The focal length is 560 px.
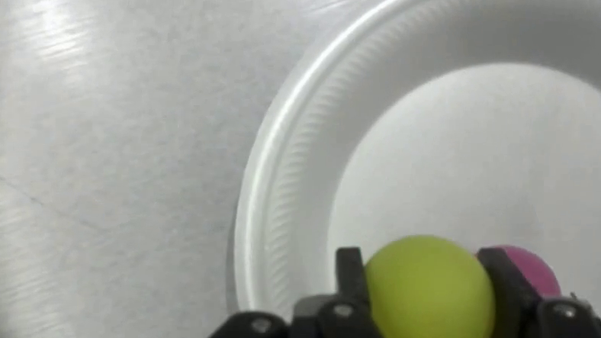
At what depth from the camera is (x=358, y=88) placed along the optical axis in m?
0.215

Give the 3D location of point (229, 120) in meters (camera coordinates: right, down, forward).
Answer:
(-0.028, -0.019, 0.224)

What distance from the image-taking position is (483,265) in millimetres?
157

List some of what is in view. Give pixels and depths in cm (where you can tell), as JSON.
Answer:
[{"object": "magenta ball", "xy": [535, 272]}, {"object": "yellow-green ball", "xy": [430, 305], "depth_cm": 14.1}]

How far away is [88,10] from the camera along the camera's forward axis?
22.1cm

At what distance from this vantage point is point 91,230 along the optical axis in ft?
0.712

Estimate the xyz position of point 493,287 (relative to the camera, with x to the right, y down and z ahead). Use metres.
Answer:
(0.053, 0.033, 0.151)

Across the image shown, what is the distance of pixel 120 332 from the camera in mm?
216

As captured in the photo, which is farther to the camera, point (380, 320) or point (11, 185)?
point (11, 185)

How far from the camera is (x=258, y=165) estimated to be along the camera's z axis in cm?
20.0

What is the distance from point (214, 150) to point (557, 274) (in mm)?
149

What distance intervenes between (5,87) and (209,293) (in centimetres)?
10.9

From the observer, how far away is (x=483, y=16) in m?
0.218

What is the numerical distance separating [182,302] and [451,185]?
0.386 ft

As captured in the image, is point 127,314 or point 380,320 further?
point 127,314

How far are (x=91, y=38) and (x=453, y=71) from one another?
0.465 feet

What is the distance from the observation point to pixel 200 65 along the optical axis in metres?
0.223

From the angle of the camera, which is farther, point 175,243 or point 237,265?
point 175,243
